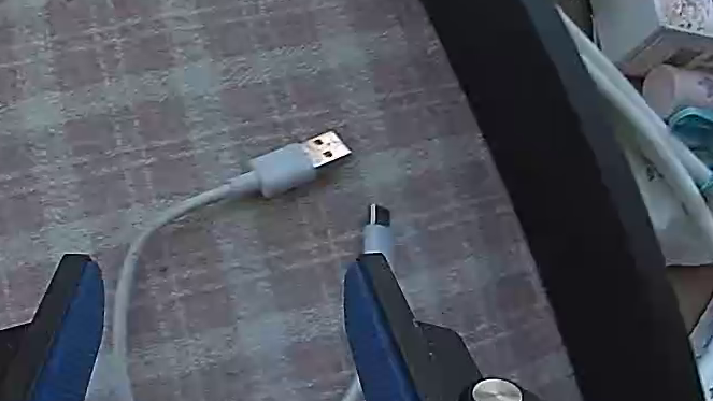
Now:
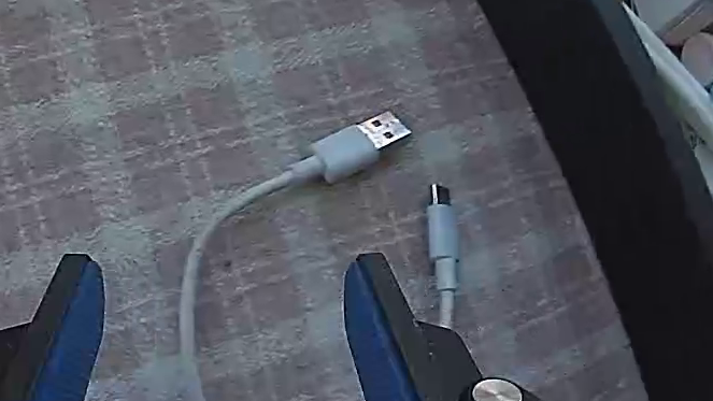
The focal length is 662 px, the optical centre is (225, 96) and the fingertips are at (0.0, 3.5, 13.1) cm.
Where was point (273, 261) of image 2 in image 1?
[208, 270]
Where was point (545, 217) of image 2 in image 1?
[488, 243]
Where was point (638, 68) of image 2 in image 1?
[581, 97]
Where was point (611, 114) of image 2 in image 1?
[554, 143]
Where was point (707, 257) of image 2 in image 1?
[649, 290]
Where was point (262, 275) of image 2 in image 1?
[197, 283]
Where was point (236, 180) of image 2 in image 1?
[177, 190]
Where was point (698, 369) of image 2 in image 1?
out of view
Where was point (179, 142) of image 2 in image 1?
[125, 151]
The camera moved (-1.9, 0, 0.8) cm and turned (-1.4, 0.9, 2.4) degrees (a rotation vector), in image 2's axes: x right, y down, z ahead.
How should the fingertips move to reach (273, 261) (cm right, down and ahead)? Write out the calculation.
Match in image 1: (208, 270)
Lens distortion: small
Corrected for the turn = (208, 270) rotated by (1.4, -0.9, -2.4) degrees = (205, 254)
Parallax in x = 205 - 273 = -68 px
Pixels from centre = 205 - 225 = -20 px
Depth = (focal length × move right - pixels from centre × move ahead) / parallax = (662 × (-1.9) - (-20) × 0.8) / (-68) = (-1257.8 - (-16)) / (-68) = -1241.8 / (-68) = 18.3 cm
Right of the camera ≈ 1.3 cm
Down from the camera ≈ 4.7 cm
Offset = (right, down, depth) - fingertips = (1.3, 4.7, 18.3) - (0.0, 3.5, 13.1) = (1.3, 1.2, 5.2) cm
Between the fingers? no
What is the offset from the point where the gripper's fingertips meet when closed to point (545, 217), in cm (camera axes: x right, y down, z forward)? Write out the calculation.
Match in image 1: (488, 243)
Lens distortion: too large to triangulate
Depth by eye ≈ 19.2 cm
Right of the camera ≈ 10.3 cm
Down from the camera ≈ 3.9 cm
Offset = (right, down, depth) - fingertips = (10.3, 3.9, 19.2) - (0.0, 3.5, 13.1) = (10.3, 0.4, 6.1) cm
Between the fingers? no
